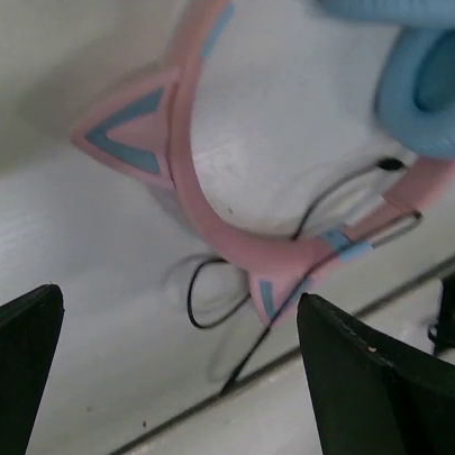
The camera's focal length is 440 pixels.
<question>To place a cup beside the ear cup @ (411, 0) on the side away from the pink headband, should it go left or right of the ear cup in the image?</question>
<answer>Right</answer>
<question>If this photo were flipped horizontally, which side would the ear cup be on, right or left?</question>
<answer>Left</answer>
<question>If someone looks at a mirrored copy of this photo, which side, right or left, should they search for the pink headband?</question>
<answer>Right</answer>
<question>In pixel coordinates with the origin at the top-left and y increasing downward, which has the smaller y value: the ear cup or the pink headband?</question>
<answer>The ear cup</answer>
